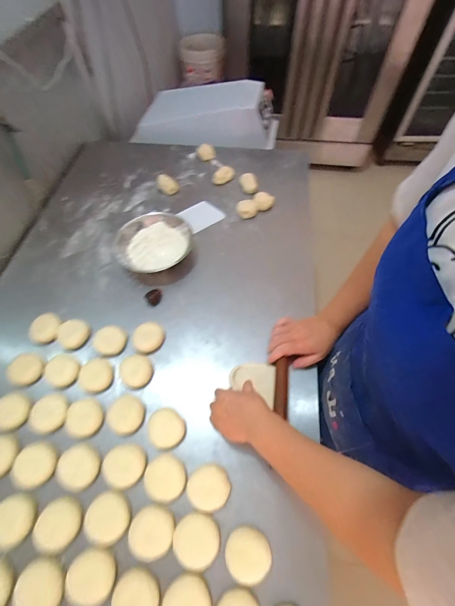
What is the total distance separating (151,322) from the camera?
61.2 centimetres

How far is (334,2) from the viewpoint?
135.8cm

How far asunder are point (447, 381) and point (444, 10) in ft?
7.09

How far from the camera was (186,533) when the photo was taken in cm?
43.0

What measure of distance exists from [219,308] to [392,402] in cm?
44.2

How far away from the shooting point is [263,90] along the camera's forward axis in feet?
3.35

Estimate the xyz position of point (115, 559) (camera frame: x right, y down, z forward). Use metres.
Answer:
(-0.168, 0.387, 0.417)

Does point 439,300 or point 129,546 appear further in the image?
point 129,546

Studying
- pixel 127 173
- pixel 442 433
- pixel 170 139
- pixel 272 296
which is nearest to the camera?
pixel 442 433

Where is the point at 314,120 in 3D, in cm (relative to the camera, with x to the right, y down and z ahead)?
(57.1, -120.1, 182.1)

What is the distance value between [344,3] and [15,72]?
5.187ft

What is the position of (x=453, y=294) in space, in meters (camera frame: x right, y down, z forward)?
(0.166, -0.006, 0.203)

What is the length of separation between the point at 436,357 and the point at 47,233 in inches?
36.53

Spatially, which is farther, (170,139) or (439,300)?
(170,139)

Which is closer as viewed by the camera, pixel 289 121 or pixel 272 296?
pixel 272 296

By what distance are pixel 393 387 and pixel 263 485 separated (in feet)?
1.07

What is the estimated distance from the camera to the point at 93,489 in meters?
0.47

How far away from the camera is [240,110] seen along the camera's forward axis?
1000 mm

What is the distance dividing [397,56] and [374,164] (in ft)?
1.95

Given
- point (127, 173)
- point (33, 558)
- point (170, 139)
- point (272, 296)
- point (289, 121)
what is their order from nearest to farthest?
point (33, 558)
point (272, 296)
point (127, 173)
point (170, 139)
point (289, 121)

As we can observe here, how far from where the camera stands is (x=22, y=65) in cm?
64.2

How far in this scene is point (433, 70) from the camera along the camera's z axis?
5.220ft

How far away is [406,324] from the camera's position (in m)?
0.24
